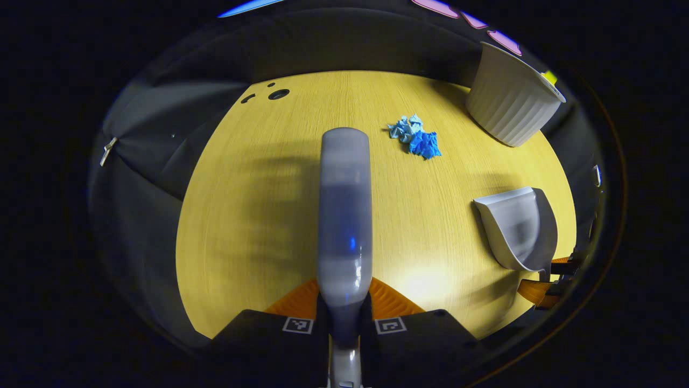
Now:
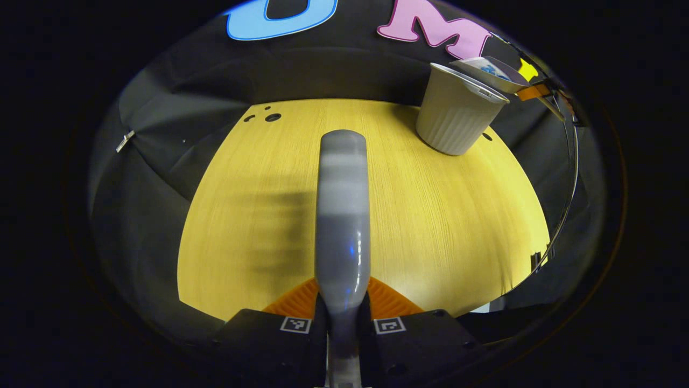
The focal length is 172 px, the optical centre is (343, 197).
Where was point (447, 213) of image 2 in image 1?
hidden
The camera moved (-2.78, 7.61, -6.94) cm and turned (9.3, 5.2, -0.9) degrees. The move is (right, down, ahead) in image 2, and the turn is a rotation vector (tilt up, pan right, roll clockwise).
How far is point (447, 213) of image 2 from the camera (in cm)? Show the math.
In image 1: hidden, so can't triangulate
Depth by eye ≈ 31.6 cm
